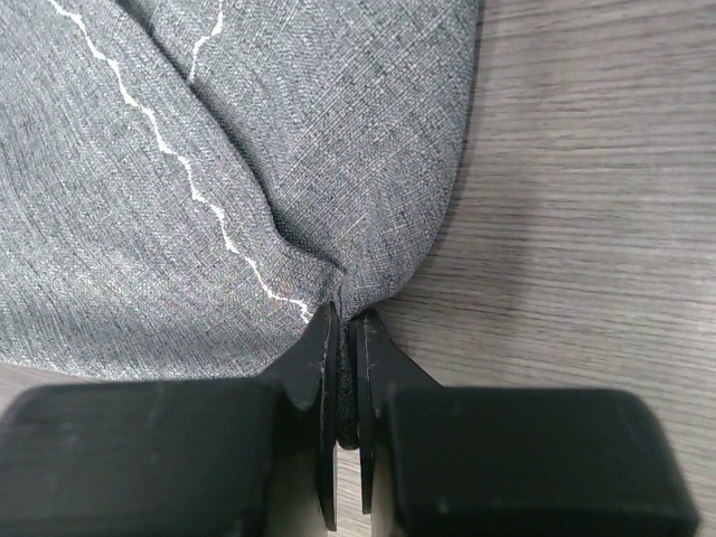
> farther from camera: pixel x=190, y=301 or pixel x=285, y=34?
A. pixel x=190, y=301
B. pixel x=285, y=34
A.
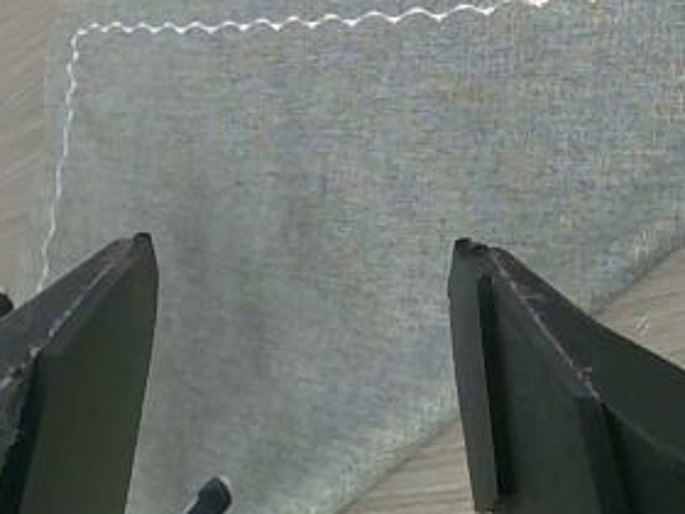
> farther from camera: pixel x=678, y=74 or pixel x=172, y=510?
A. pixel x=678, y=74
B. pixel x=172, y=510
B.
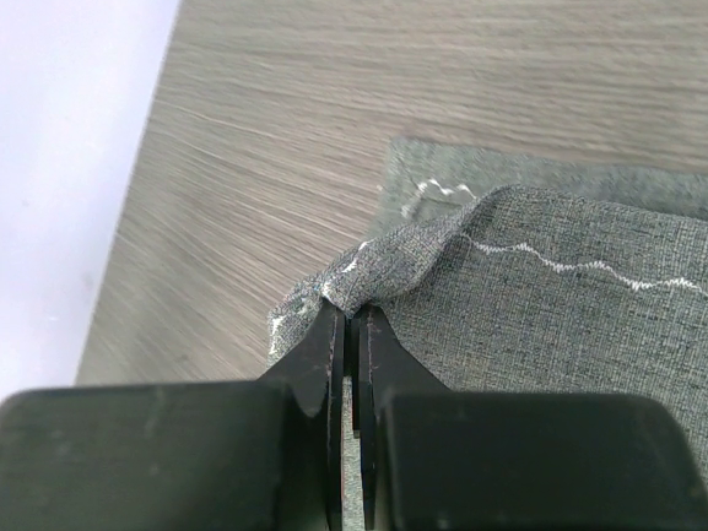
> farther from camera: pixel x=108, y=55 or pixel x=615, y=85?
A. pixel x=108, y=55
B. pixel x=615, y=85
A.
